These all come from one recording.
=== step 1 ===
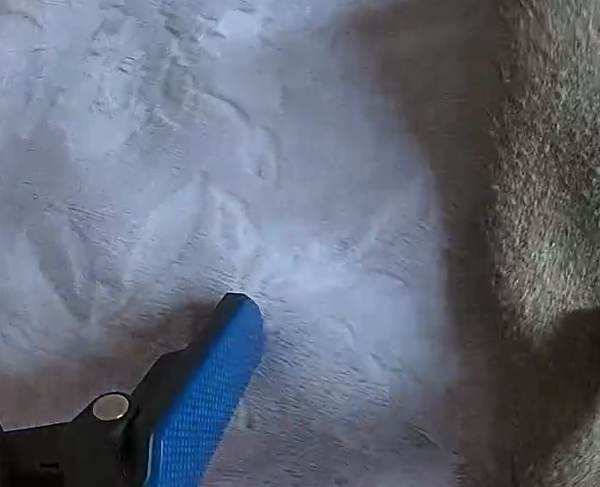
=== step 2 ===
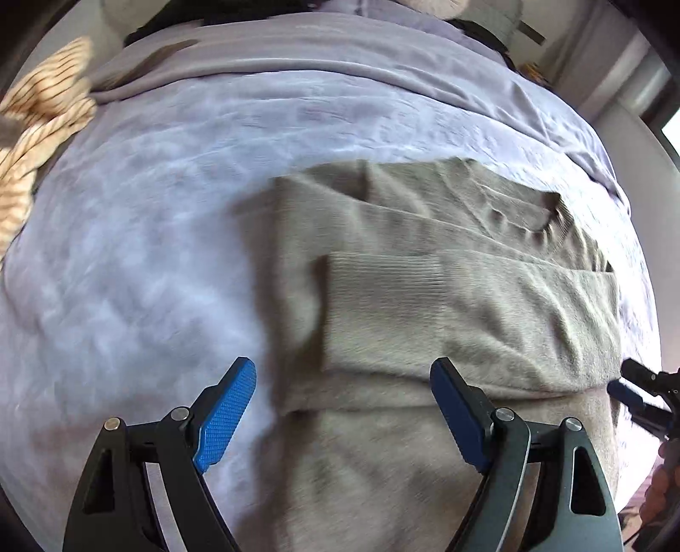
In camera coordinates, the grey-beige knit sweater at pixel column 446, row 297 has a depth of 0.185 m.
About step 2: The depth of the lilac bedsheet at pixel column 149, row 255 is 0.174 m.
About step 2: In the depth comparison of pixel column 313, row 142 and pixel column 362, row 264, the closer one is pixel column 362, row 264.
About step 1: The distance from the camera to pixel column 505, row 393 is 0.113 m.
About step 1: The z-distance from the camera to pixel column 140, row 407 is 0.087 m.
